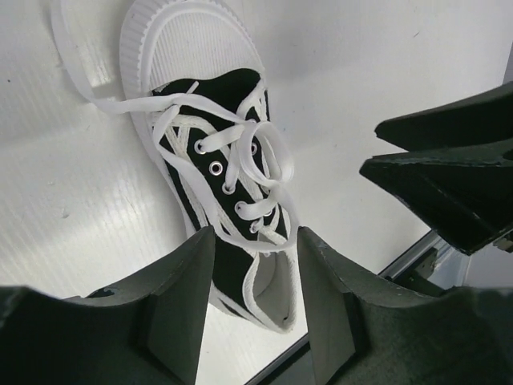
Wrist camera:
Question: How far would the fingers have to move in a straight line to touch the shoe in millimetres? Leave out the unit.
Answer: 98

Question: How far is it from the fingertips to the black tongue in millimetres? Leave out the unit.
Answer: 97

